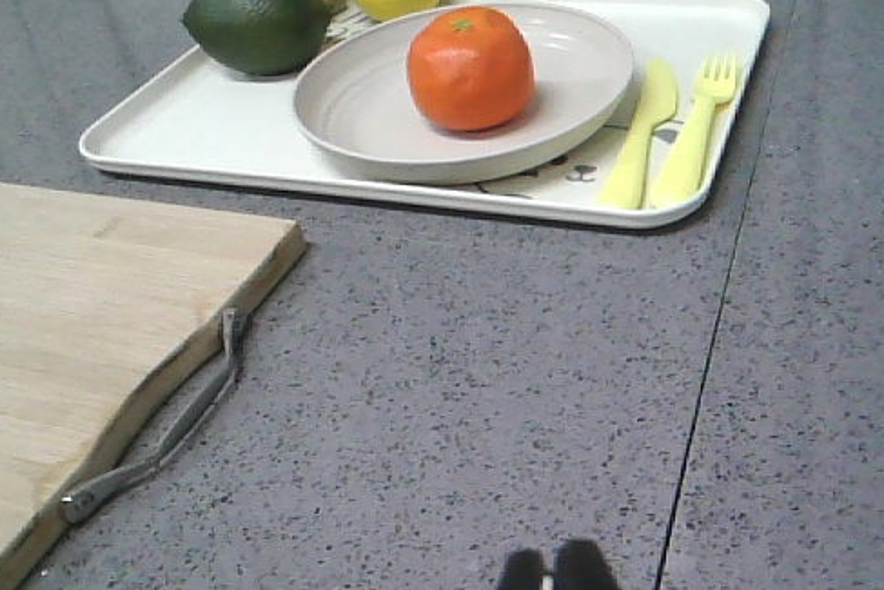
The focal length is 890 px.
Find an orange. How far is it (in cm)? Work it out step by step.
Location: (471, 64)
Endpoints: (455, 10), (485, 128)
Span in pixels = √((485 − 455)² + (128 − 10)²) = 122 px
Real span ≈ 6.6 cm
Distance from the camera = focal length × real span / span in pixels = 890 × 6.6 / 122 = 48.1 cm
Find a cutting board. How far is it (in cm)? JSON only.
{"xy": [104, 295], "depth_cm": 41.7}
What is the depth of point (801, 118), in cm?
51.0
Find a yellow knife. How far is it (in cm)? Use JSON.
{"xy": [623, 186], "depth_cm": 46.2}
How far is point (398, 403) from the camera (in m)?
0.37
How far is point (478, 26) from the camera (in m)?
0.49
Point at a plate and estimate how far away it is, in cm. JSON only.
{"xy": [358, 113], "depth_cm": 55.4}
